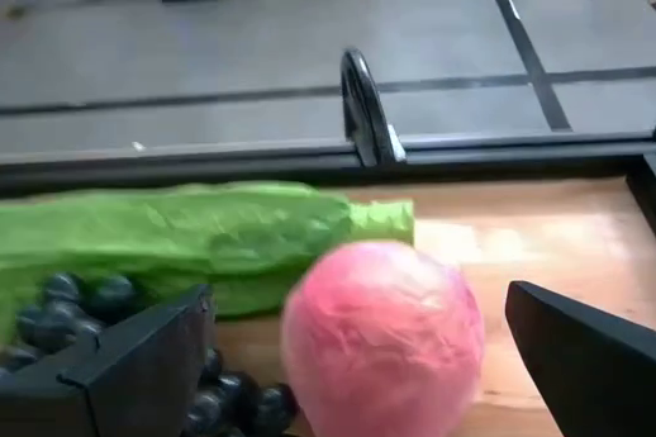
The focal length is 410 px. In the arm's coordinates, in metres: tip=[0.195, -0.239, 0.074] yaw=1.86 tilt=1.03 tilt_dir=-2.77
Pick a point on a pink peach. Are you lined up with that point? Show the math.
Pink peach: at (381, 348)
Where the gripper would land if it went straight down: (371, 327)
Error right in the picture ≈ 0.003 m
Error up in the picture ≈ -0.005 m
Picture right, in the arm's axes = (cos(yaw), sin(yaw)) = (cos(1.86), sin(1.86)) = (-0.285, 0.958)
Picture up, in the arm's axes = (-sin(yaw), cos(yaw)) = (-0.958, -0.285)
Move = error right · picture right + error up · picture up = 0.003 · (-0.285, 0.958) + (-0.005) · (-0.958, -0.285) = (0.004, 0.004) m
Target = tip + move = (0.195, -0.239) + (0.004, 0.004) = (0.199, -0.235) m
Length of the move = √(0.004² + 0.004²) = 0.006 m
Lined up (within 0.02 m)? 0.006 < 0.02, so yes
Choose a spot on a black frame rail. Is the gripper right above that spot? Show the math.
Black frame rail: at (294, 160)
Where the gripper would land if it went straight down: (371, 327)
Error right in the picture ≈ -0.041 m
Error up in the picture ≈ 0.130 m
Picture right, in the arm's axes = (cos(yaw), sin(yaw)) = (cos(1.86), sin(1.86)) = (-0.285, 0.958)
Picture up, in the arm's axes = (-sin(yaw), cos(yaw)) = (-0.958, -0.285)
Move = error right · picture right + error up · picture up = -0.041 · (-0.285, 0.958) + 0.130 · (-0.958, -0.285) = (-0.113, -0.076) m
Target = tip + move = (0.195, -0.239) + (-0.113, -0.076) = (0.082, -0.315) m
Length of the move = √((-0.113)² + (-0.076)²) = 0.136 m
Lined up (within 0.02 m)? 0.136 ≥ 0.02, so no
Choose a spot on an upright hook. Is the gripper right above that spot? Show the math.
Upright hook: at (364, 108)
Where the gripper would land if it went straight down: (371, 327)
Error right in the picture ≈ 0.004 m
Error up in the picture ≈ 0.142 m
Picture right, in the arm's axes = (cos(yaw), sin(yaw)) = (cos(1.86), sin(1.86)) = (-0.285, 0.958)
Picture up, in the arm's axes = (-sin(yaw), cos(yaw)) = (-0.958, -0.285)
Move = error right · picture right + error up · picture up = 0.004 · (-0.285, 0.958) + 0.142 · (-0.958, -0.285) = (-0.137, -0.037) m
Target = tip + move = (0.195, -0.239) + (-0.137, -0.037) = (0.058, -0.276) m
Length of the move = √((-0.137)² + (-0.037)²) = 0.142 m
Lined up (within 0.02 m)? 0.142 ≥ 0.02, so no
